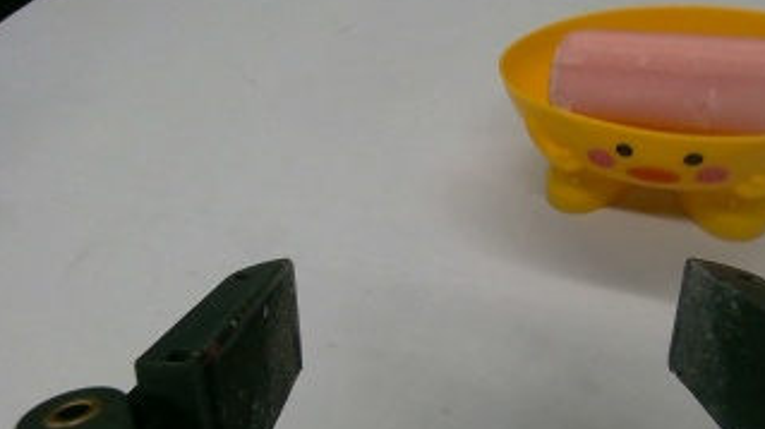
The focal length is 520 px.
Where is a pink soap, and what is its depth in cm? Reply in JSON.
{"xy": [667, 82], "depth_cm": 15.7}
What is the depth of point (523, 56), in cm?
20.7
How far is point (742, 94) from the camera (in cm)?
14.9
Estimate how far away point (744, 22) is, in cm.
18.9
